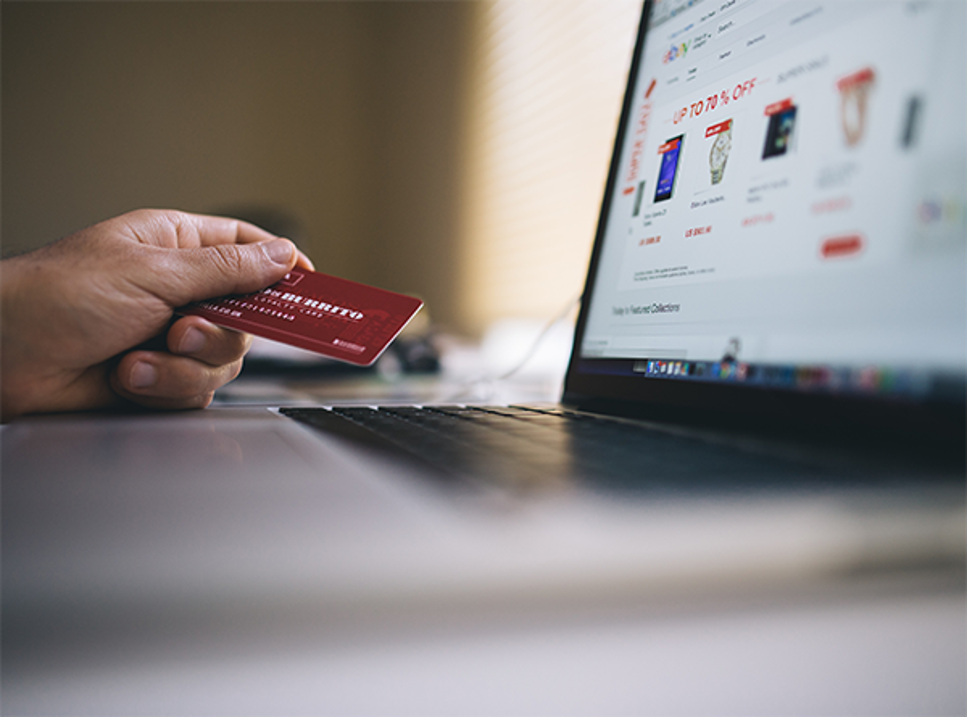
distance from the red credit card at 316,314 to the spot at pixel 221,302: 3.4 centimeters
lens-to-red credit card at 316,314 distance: 27.8 centimeters
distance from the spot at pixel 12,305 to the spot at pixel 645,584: 21.7 centimeters
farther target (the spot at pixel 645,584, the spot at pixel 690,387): The spot at pixel 690,387
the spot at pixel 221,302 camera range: 28.8 centimeters
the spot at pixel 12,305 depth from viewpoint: 26.6 centimeters
